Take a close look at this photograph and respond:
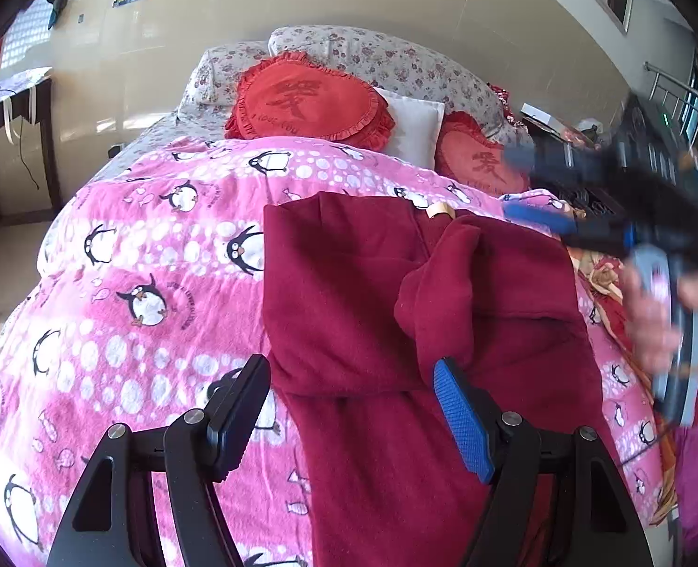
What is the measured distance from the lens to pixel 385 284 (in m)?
0.27

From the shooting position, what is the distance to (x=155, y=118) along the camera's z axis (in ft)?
2.90

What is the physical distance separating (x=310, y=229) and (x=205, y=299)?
0.11 metres

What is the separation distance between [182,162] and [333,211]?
12.46 inches

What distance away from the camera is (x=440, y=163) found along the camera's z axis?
2.761 ft

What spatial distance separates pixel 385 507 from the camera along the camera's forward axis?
14.5 centimetres

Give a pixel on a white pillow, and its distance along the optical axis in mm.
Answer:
[413,126], 721 mm

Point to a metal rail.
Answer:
(681, 93)

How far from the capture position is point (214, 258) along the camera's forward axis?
0.25m

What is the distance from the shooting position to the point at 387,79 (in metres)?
0.74

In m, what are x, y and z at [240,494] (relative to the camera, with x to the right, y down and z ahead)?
(-0.069, 0.132, 0.136)

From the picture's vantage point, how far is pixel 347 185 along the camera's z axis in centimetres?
32.9

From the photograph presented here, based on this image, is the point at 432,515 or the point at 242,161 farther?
the point at 242,161

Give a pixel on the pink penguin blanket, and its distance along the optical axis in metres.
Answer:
(145, 247), 0.228 metres

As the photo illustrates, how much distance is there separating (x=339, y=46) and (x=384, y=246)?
791 millimetres

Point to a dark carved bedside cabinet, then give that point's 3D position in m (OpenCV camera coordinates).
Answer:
[583,200], at (1.021, -0.371, 0.903)

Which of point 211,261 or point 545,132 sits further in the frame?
point 545,132

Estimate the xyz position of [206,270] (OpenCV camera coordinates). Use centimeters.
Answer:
(-13.0, -1.2, 23.9)

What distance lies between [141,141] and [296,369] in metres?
0.74

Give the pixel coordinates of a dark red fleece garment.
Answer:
[355, 289]

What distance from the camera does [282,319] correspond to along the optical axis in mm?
212

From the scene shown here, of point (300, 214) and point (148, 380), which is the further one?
point (300, 214)
